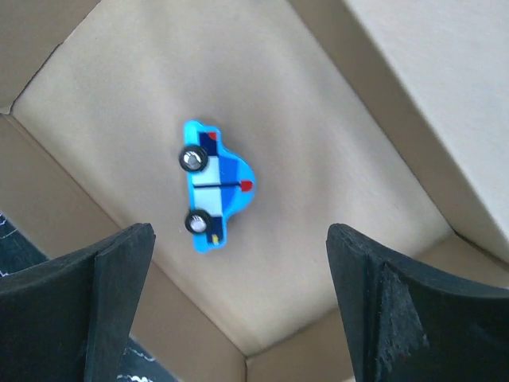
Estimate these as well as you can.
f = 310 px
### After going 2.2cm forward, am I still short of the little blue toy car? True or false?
True.

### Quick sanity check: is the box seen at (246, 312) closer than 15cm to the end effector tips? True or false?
True.

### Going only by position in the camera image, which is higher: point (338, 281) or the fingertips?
The fingertips.

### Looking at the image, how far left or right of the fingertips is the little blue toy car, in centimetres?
Left by 1.1cm.

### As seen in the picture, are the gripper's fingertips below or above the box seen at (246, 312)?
Above.

